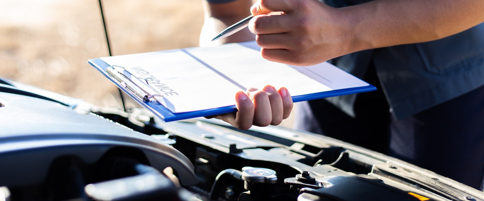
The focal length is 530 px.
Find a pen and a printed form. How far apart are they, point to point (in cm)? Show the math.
Pen: pixel (234, 28), depth ~ 60.3 cm
Printed form: pixel (223, 74), depth ~ 59.5 cm
Gap in the image plane ~ 5.4 cm
Depth gap = 60.3 - 59.5 = 0.8 cm
Total distance = sqrt(gap in the image plane**2 + depth gap**2) = sqrt(5.4**2 + 0.8**2) = 5.5 cm
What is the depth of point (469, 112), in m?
0.737
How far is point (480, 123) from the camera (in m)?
0.742
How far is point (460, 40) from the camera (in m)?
0.729
